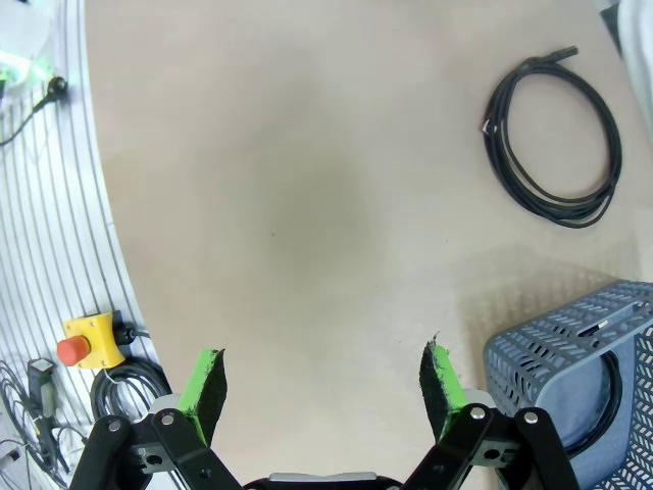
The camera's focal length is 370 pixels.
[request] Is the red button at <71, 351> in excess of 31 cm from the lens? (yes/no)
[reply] Yes
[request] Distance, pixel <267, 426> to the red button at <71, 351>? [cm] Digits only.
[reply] 28.2
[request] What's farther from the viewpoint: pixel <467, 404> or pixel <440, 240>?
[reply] pixel <440, 240>
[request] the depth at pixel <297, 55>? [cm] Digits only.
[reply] 30.7
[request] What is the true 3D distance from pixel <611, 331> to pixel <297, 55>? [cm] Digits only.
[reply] 35.5
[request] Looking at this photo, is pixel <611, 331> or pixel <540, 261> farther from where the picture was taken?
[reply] pixel <540, 261>
